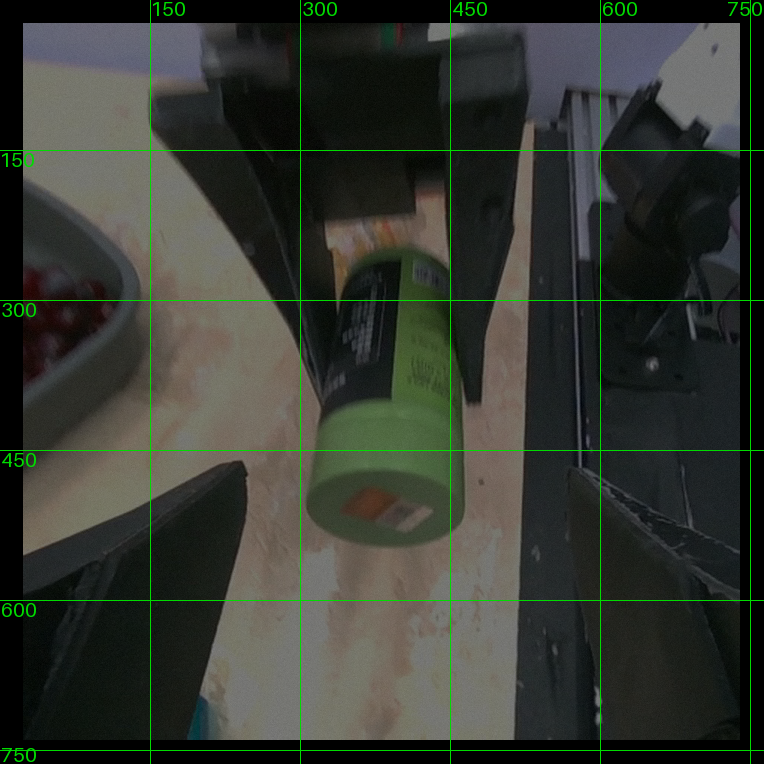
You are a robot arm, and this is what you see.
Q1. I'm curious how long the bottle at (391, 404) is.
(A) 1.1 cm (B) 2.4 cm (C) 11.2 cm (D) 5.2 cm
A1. C

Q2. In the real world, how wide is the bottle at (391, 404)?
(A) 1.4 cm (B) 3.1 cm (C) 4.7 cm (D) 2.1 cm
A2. C

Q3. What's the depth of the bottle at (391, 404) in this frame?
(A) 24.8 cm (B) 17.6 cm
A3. B

